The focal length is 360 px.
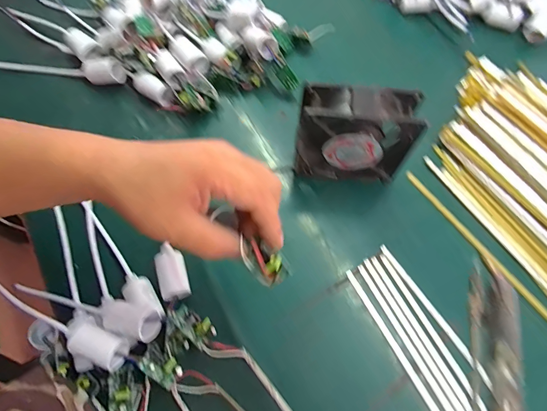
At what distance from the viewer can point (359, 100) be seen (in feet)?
1.11

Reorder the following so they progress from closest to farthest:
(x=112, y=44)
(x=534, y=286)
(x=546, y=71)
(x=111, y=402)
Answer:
1. (x=111, y=402)
2. (x=534, y=286)
3. (x=112, y=44)
4. (x=546, y=71)

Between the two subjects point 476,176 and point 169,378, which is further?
point 476,176

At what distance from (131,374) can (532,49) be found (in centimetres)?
69.2

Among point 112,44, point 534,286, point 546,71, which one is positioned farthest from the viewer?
point 546,71

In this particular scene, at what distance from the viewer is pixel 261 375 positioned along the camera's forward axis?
338 mm

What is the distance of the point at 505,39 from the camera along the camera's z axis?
0.56m

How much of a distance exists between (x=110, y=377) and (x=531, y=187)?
1.559ft

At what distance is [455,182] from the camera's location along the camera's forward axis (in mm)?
436

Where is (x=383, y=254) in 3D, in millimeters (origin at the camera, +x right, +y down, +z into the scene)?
(122, 54, 396)

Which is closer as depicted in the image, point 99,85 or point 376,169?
point 376,169

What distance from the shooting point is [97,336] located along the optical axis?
1.001 ft

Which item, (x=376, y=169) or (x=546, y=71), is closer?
(x=376, y=169)

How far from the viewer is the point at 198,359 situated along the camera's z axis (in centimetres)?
35.4

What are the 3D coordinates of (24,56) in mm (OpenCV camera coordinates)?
(-354, -212, 508)

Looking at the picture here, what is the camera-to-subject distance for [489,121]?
0.44 meters

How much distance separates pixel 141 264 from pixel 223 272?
4.29 inches

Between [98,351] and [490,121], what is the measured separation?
1.594 feet

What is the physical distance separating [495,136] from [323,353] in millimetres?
325

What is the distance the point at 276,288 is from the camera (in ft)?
1.26

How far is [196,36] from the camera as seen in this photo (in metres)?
0.49

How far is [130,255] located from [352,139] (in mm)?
284

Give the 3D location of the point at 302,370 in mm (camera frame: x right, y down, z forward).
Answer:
(27, 158, 344)
